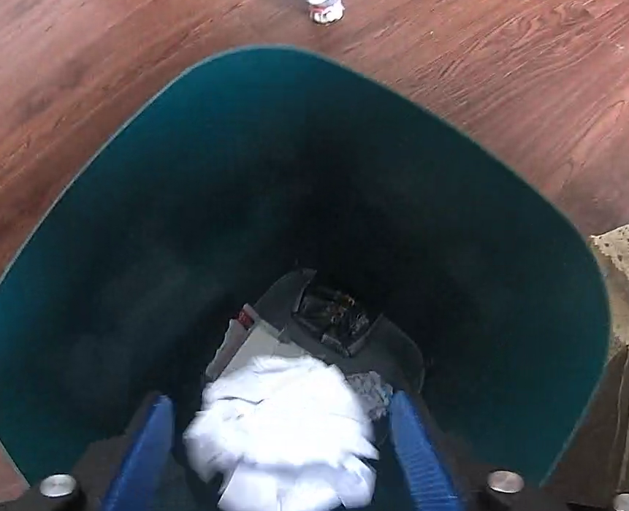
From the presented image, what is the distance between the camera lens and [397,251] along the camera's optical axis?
29.6cm

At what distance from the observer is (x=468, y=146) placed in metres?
0.170

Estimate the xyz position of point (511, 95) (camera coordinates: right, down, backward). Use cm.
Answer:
(25.6, -20.7, -51.3)

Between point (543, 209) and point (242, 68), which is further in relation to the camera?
point (242, 68)

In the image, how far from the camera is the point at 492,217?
0.193 m

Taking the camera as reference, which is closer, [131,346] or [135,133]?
[135,133]

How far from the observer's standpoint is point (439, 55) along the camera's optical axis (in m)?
0.537

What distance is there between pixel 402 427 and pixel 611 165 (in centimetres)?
54.1

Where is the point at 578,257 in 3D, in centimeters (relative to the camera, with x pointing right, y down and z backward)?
(10.5, -0.1, -15.6)

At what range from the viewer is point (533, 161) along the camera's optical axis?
481 millimetres

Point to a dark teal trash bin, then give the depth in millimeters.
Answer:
(40, 253), 174 millimeters

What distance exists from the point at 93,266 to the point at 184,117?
0.090m

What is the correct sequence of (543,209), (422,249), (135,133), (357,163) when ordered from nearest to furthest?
(543,209), (135,133), (357,163), (422,249)

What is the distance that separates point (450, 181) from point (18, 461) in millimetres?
224

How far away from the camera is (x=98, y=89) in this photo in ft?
1.821

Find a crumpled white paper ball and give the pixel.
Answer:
[282,435]

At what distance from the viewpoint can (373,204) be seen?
0.269 metres

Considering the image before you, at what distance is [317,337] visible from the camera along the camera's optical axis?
41.9 centimetres

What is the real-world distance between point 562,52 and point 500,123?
196mm
